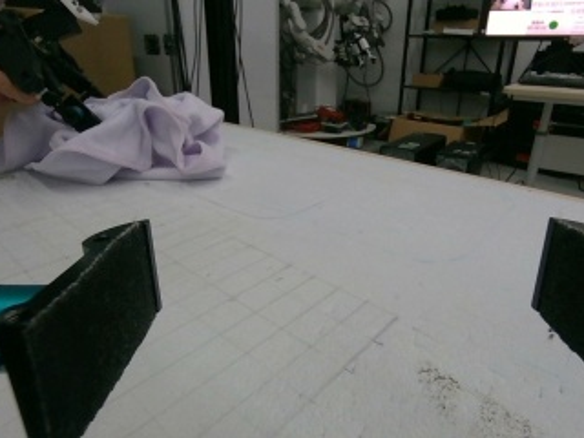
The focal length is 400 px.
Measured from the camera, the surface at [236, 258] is 25.8 centimetres away.
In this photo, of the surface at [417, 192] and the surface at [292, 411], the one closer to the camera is the surface at [292, 411].
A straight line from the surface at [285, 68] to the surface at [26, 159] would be 282.7 centimetres long.
